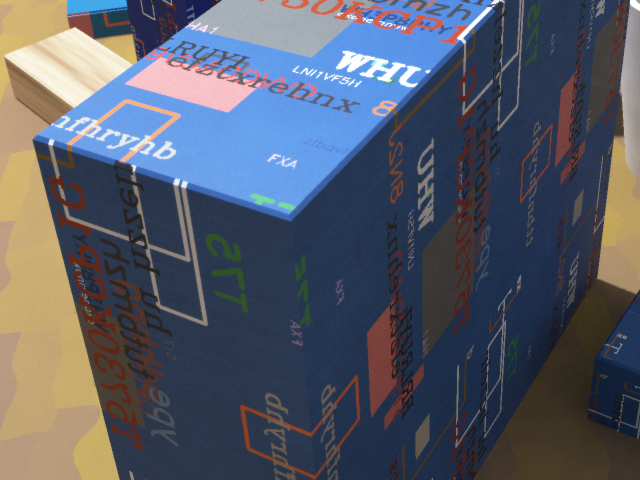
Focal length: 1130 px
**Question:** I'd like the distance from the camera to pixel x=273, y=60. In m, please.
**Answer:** Depth: 0.239 m.

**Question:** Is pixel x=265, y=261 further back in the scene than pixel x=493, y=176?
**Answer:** no

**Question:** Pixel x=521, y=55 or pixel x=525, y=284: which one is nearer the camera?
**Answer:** It's pixel x=521, y=55.

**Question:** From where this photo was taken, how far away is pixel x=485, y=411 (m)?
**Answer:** Estimated at 0.337 m.

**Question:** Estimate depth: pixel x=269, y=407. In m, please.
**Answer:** I'd say 0.231 m.

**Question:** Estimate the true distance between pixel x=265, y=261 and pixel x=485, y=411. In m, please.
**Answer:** About 0.151 m.

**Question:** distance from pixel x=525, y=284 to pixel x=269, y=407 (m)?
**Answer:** Roughly 0.128 m in a straight line.

